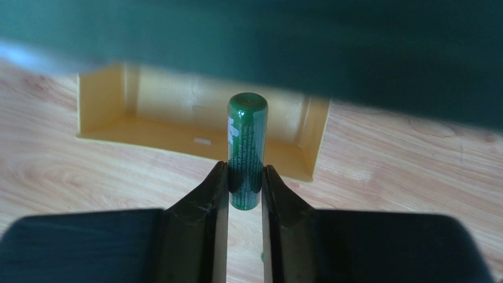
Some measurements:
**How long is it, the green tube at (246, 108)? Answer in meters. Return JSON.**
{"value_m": 0.060}

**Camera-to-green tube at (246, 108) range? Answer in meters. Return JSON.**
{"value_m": 0.108}

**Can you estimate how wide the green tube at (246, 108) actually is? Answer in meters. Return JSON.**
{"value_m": 0.017}

